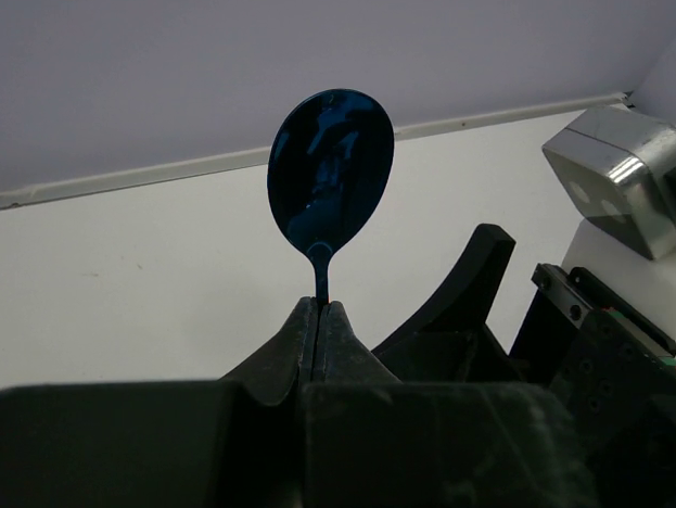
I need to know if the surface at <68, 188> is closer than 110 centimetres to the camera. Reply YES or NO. YES
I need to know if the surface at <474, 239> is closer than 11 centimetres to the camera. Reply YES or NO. NO
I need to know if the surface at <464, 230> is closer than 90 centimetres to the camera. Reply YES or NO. YES
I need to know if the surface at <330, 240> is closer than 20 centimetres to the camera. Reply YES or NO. YES
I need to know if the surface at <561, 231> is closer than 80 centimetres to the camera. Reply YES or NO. YES
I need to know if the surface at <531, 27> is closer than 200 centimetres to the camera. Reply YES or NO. YES
